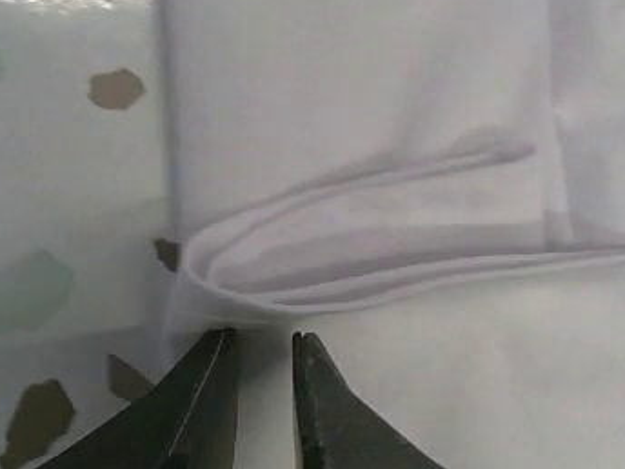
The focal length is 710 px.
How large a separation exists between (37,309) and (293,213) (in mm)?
54

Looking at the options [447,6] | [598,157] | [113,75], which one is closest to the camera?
[113,75]

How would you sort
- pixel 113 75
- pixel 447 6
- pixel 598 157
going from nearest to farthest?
pixel 113 75, pixel 447 6, pixel 598 157

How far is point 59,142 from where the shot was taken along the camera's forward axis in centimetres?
13.1

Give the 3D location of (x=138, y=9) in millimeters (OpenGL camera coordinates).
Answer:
(-33, 42, -132)

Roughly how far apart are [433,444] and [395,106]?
0.086 meters

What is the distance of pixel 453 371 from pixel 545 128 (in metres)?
0.064

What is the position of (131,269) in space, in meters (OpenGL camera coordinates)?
(-0.036, -0.007, -0.142)

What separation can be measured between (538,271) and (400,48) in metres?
0.065

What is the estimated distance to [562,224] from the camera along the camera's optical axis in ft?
0.582

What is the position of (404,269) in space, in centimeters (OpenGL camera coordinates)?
(2.1, -0.8, -16.2)

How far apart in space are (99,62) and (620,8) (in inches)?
4.93

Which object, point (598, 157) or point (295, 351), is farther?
point (598, 157)

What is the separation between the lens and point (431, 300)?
17.2 centimetres

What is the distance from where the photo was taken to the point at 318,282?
155 mm

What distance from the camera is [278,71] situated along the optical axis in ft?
0.477

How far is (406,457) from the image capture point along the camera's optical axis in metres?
0.083

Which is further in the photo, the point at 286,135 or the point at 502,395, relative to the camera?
the point at 502,395

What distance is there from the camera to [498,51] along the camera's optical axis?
164mm

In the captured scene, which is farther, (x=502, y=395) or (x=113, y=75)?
(x=502, y=395)

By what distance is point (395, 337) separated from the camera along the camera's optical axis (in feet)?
0.559

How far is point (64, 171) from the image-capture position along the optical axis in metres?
0.132
